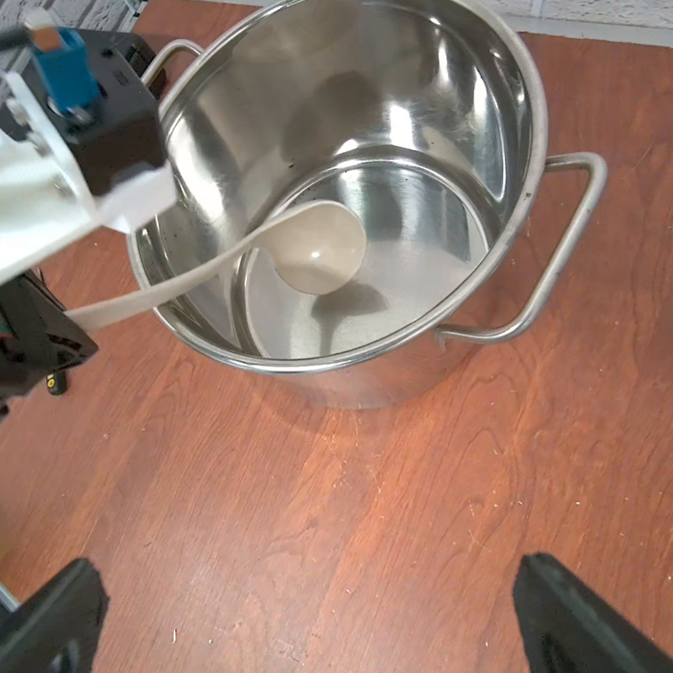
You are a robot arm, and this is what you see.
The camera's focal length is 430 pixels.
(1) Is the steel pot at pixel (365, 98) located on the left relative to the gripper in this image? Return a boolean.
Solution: False
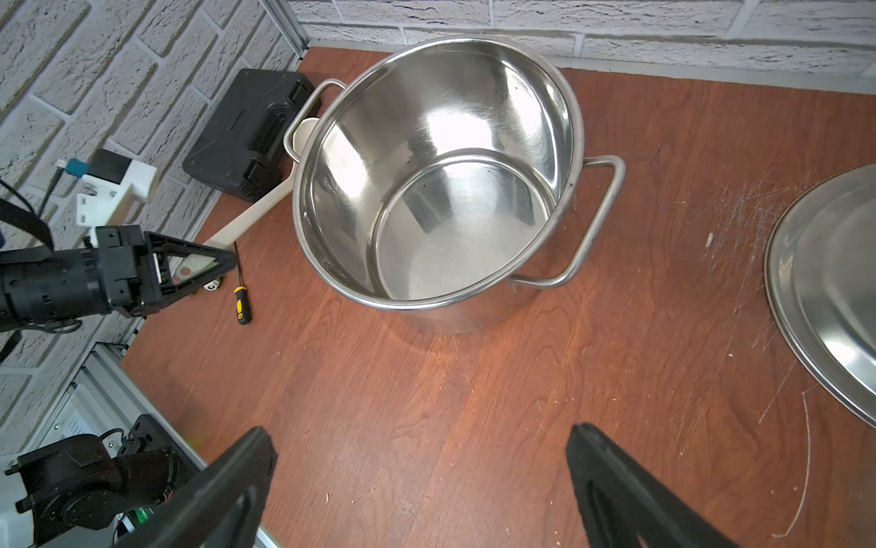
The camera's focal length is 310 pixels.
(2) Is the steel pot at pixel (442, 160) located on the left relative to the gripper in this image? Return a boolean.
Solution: False
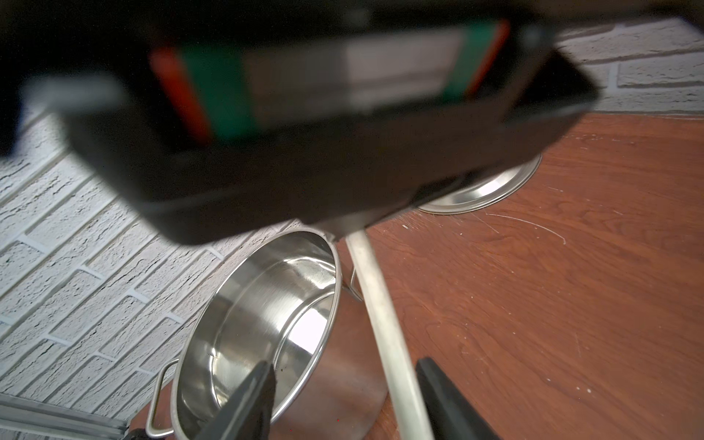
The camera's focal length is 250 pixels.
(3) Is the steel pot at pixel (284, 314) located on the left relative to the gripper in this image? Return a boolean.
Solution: True
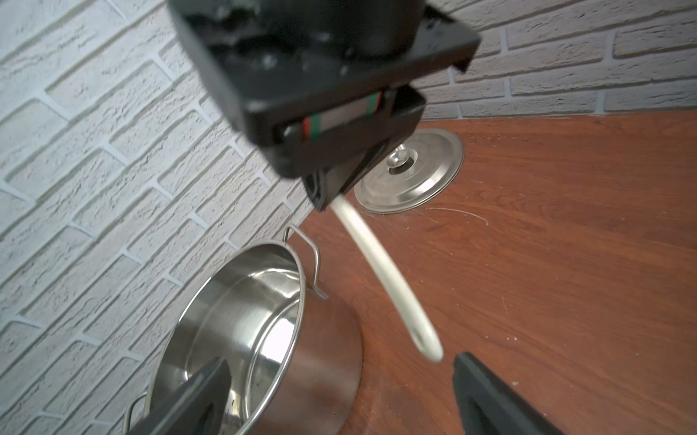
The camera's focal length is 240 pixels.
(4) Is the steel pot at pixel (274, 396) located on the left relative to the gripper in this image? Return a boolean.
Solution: True
